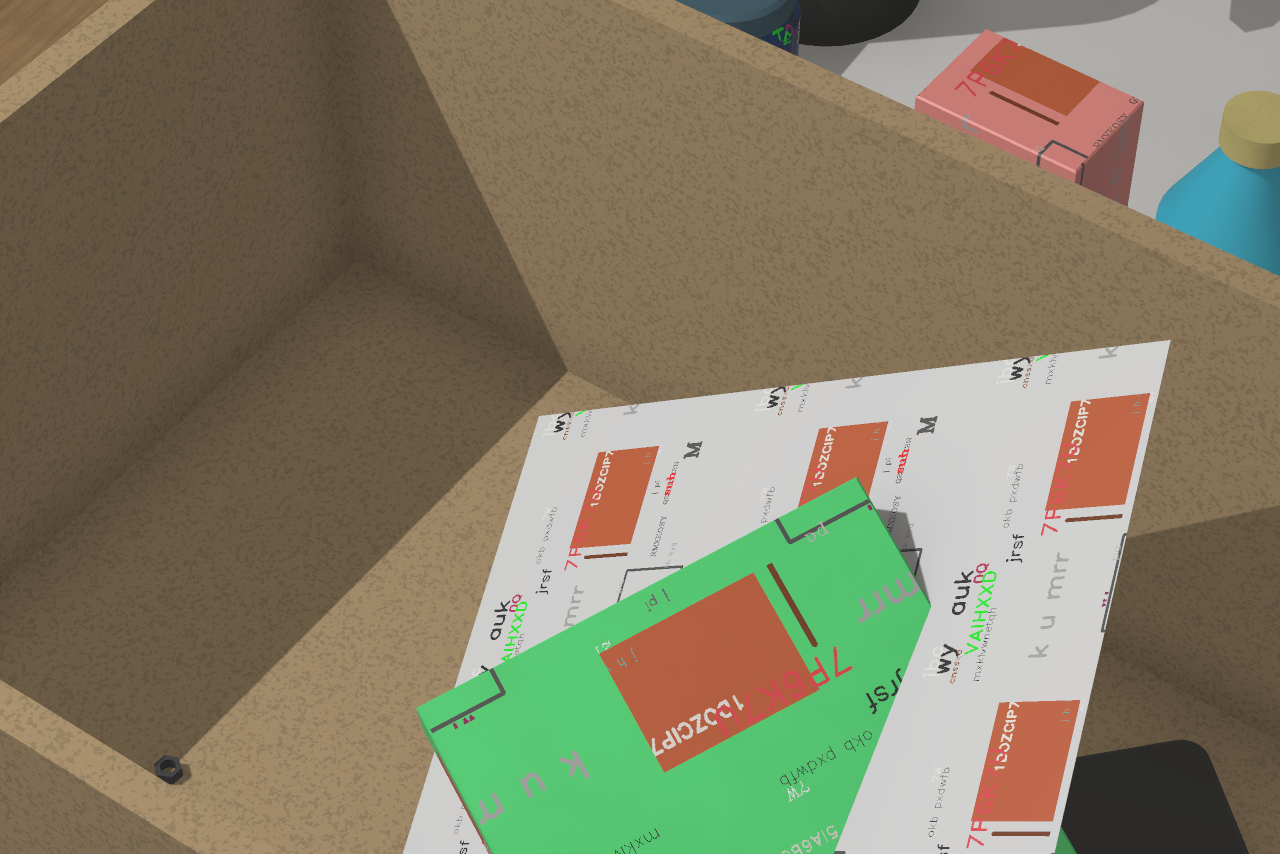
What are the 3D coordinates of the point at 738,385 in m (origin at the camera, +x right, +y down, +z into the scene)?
(0.040, -0.017, 1.300)

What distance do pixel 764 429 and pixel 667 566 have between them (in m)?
0.062

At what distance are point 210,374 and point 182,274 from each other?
2.61 inches

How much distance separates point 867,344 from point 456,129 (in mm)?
200

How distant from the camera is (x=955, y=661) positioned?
41.42 inches

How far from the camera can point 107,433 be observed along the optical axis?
1302 millimetres

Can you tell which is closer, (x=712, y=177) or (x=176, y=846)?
(x=176, y=846)

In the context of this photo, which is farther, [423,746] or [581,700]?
[423,746]

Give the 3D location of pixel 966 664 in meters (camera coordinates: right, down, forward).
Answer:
(0.108, 0.078, 1.048)

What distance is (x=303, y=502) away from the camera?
1.316 m

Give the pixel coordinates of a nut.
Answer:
(168, 764)

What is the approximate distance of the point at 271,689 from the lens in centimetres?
125.0

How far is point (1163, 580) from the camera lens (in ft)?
3.989

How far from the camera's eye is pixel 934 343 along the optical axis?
1210 mm

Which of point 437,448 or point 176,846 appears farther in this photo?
point 437,448

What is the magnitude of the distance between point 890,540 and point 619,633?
97mm

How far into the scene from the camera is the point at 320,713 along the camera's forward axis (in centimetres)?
124.2

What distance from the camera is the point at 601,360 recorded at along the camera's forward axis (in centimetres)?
134.7
